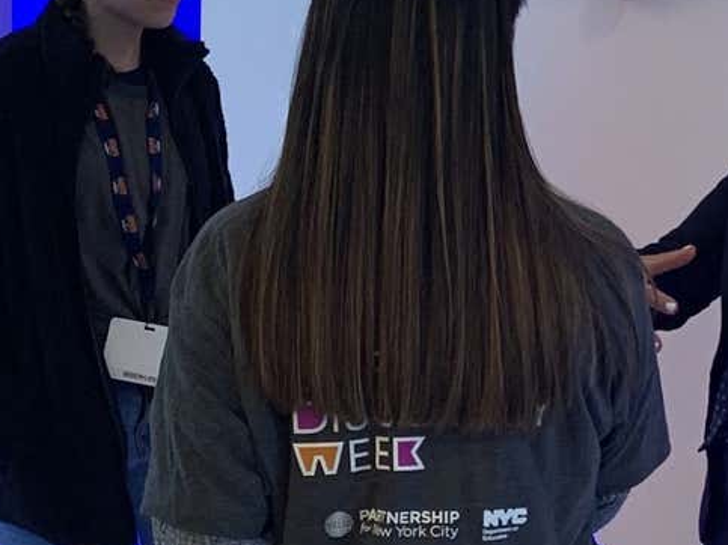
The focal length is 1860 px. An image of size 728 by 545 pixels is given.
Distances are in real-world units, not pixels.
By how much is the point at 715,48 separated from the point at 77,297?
4.36 ft

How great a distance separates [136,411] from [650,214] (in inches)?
47.2

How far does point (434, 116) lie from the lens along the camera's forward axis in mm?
1544

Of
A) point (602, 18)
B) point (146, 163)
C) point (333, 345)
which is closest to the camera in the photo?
point (333, 345)

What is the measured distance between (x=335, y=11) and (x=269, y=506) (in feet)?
1.41

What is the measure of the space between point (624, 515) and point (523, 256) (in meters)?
2.02

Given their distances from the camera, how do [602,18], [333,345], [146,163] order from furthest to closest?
1. [602,18]
2. [146,163]
3. [333,345]

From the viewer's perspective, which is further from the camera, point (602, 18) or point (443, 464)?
point (602, 18)

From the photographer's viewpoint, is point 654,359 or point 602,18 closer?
point 654,359

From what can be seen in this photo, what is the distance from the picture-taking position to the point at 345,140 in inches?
61.2

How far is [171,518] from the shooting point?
160 cm

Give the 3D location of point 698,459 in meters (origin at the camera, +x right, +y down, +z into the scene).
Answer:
(0.61, 0.34, 3.39)

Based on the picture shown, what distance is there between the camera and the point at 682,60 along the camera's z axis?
10.8ft

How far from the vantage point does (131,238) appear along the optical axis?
261 cm

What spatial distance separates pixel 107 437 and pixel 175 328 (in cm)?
95

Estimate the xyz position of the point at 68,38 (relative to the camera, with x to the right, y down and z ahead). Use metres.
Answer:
(-0.41, -0.33, 2.58)

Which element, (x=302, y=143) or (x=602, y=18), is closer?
(x=302, y=143)

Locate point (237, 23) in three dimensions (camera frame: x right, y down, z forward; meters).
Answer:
(-0.26, -0.50, 3.72)

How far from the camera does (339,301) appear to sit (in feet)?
5.04

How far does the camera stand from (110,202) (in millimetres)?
2592

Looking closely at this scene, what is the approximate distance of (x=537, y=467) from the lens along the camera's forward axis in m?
1.61

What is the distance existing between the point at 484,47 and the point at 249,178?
232 cm

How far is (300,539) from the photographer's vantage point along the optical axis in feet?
5.25
